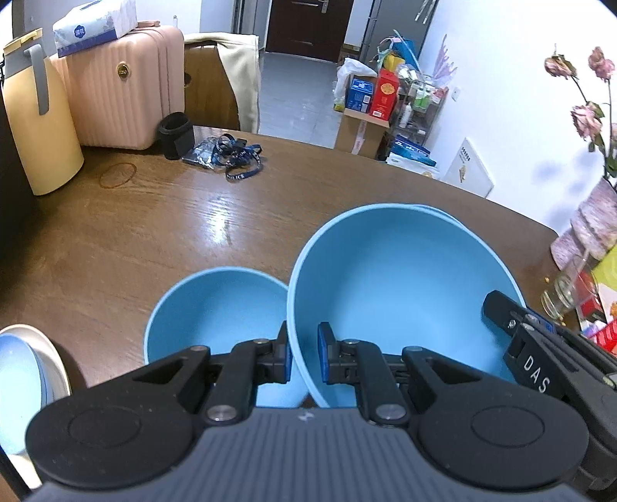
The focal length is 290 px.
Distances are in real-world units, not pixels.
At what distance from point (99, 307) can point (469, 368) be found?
0.369 metres

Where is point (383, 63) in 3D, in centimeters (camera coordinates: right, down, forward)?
(67.2, -171.6, 207.2)

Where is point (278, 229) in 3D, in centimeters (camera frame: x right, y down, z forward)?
(-4.1, -4.0, 40.5)

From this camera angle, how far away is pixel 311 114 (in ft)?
7.671

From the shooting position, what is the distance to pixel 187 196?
41.7 centimetres

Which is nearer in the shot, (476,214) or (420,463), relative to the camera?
(420,463)

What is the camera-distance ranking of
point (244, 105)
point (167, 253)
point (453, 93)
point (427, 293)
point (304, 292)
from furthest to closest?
1. point (453, 93)
2. point (244, 105)
3. point (167, 253)
4. point (427, 293)
5. point (304, 292)

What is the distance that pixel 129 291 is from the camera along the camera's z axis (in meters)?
0.303

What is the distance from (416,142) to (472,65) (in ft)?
2.499

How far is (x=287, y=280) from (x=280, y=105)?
8.092 ft

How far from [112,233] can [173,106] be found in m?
0.285

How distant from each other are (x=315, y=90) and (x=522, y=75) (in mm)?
2434

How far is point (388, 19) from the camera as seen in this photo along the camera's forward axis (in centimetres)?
192.8

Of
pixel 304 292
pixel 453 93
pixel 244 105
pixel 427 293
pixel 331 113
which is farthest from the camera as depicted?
pixel 331 113

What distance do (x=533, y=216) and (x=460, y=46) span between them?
1391 mm

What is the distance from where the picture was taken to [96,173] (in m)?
0.420

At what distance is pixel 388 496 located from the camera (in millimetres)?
35

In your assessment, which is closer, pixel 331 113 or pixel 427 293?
pixel 427 293

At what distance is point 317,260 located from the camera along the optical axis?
16.2 centimetres

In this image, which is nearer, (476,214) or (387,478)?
(387,478)

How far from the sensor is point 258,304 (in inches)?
11.04

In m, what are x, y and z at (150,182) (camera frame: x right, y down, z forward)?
(-0.266, -0.127, 0.425)

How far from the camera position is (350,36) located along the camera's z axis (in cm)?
337.3
